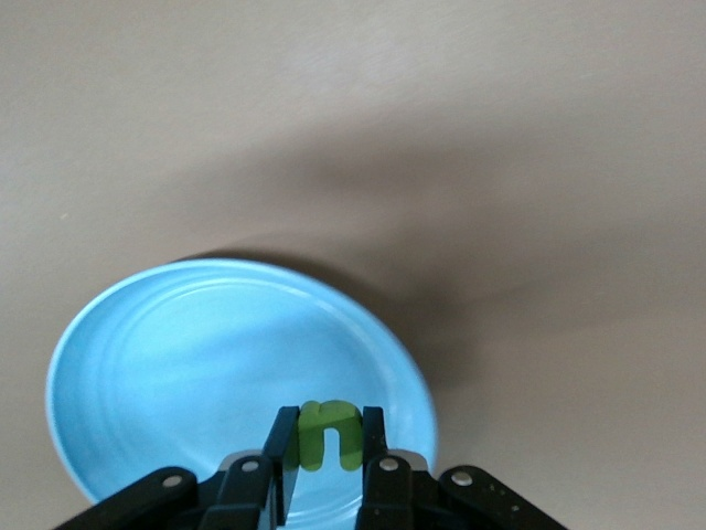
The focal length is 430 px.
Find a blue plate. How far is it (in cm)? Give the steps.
Location: (174, 370)
Endpoints: (48, 391), (405, 352)
Size in pixels = sqrt((405 - 48)**2 + (391 - 352)**2) = 359 px
Actual size ~ 17.7 cm
Distance = focal length * actual size / size in pixels = 430 * 17.7 / 359 = 21.2 cm
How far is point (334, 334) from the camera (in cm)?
21.1
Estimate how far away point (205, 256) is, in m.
0.207
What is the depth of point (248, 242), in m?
0.203
